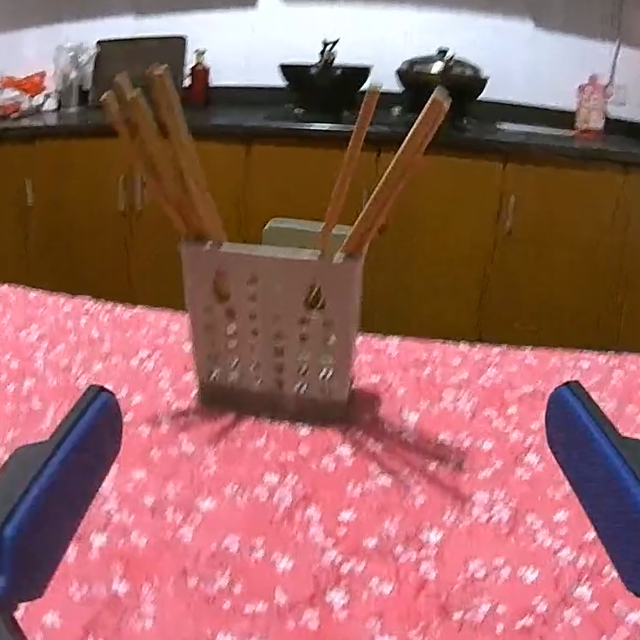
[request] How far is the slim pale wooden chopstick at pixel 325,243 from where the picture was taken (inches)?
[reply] 14.4
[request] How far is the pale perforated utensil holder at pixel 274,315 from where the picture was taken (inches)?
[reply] 14.8
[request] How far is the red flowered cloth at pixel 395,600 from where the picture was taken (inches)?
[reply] 9.4
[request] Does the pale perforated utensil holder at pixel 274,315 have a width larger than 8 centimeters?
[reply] Yep
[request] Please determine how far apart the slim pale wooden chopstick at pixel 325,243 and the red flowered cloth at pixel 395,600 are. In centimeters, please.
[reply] 24.0
